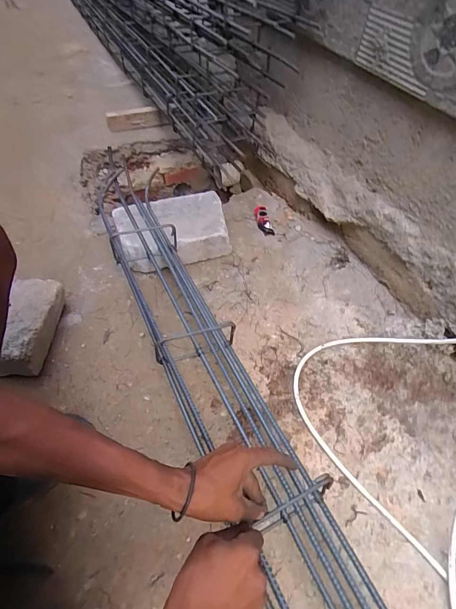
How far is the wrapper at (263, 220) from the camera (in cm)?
106.6
